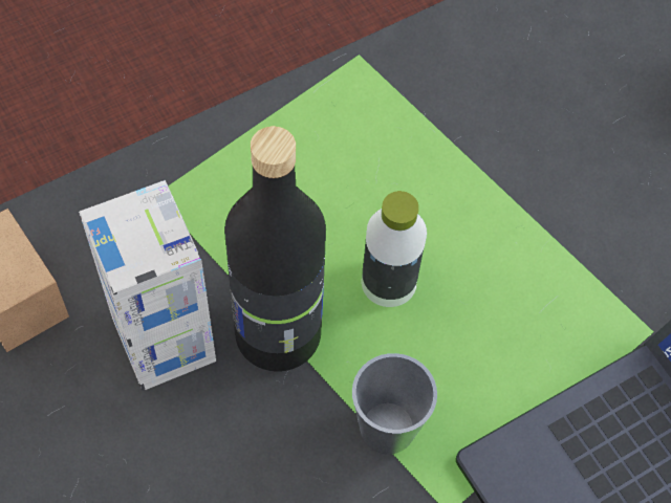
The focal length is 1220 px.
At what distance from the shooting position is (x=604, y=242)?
44.52 inches

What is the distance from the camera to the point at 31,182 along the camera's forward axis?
2.162m

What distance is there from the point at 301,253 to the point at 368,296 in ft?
0.694

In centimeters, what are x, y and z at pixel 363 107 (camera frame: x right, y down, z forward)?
(2.7, -14.1, 119.2)

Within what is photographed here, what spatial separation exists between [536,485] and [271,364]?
0.244m

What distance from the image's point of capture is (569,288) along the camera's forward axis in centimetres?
110.5

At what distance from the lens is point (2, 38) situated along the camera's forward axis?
230.7 centimetres

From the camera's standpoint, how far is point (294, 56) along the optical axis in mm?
2309

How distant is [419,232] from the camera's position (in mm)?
1006

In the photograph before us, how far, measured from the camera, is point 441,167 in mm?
1162

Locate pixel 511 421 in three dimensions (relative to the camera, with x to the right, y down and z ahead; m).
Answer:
(0.149, 0.144, 1.032)

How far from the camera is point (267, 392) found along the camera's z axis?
1.052m

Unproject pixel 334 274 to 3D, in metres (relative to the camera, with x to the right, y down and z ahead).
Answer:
(0.000, 0.020, 1.105)

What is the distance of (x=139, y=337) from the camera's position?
0.959m

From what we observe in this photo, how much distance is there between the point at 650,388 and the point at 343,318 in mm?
274
